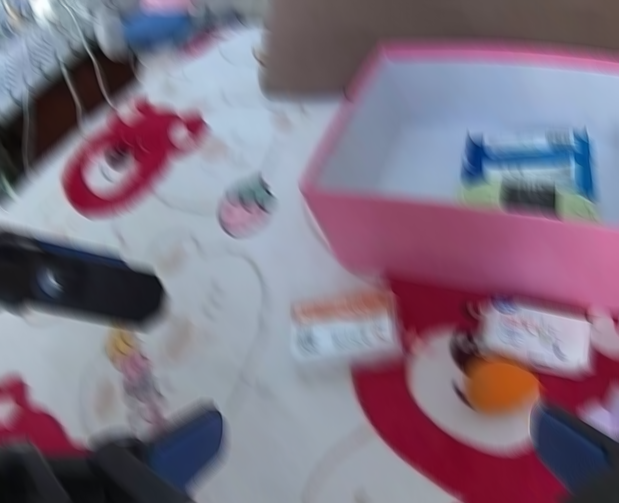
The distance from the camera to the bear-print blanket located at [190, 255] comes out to 0.505 m.
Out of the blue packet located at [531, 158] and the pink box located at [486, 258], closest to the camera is the pink box.
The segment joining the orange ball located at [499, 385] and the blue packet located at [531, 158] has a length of 0.225 m.
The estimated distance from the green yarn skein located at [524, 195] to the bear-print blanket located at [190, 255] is 0.340 m.
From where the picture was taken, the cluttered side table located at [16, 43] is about 0.949 m away.
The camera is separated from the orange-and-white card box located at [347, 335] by 0.360 m.
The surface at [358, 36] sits 0.517 m from the camera.
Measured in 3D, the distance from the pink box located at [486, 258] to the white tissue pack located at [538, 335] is 0.070 m.
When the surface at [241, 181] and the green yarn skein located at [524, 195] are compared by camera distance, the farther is the surface at [241, 181].
